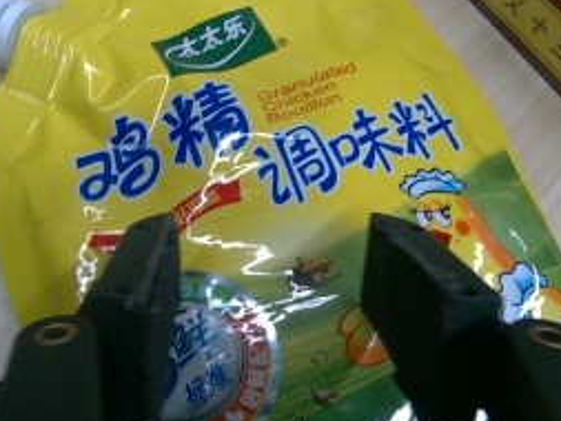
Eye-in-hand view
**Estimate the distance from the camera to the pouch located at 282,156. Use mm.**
127

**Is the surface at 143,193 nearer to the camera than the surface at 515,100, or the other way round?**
surface at 143,193

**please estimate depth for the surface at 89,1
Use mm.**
144

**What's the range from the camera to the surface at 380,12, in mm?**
166

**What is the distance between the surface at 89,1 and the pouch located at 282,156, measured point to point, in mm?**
80

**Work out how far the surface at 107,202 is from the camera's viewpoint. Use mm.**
120

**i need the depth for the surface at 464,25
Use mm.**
189

